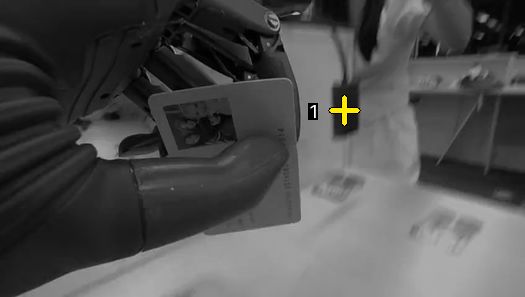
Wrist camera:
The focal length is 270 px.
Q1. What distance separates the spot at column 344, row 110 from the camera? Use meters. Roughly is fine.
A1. 0.3 meters

